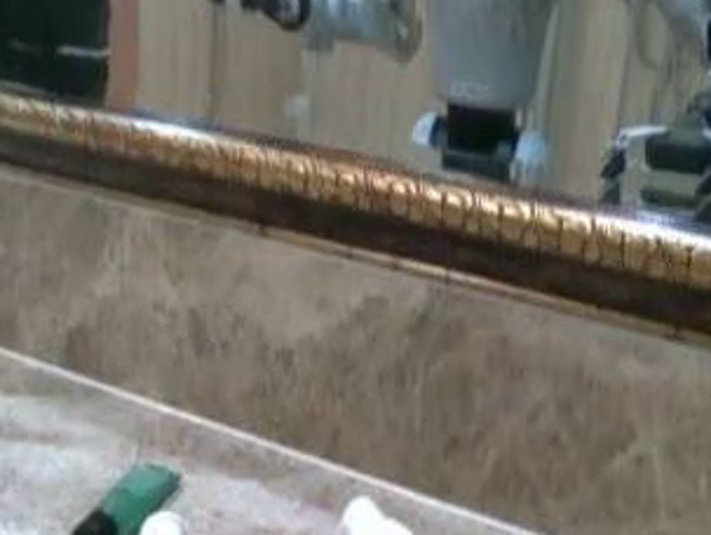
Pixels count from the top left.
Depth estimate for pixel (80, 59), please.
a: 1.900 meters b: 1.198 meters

a

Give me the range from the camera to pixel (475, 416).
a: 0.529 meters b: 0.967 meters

a

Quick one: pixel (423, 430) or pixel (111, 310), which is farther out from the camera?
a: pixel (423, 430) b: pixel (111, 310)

b

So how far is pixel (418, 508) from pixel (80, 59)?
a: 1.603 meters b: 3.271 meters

a

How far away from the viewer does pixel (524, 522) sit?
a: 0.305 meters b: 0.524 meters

b

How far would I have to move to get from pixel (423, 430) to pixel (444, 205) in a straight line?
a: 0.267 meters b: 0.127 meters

b

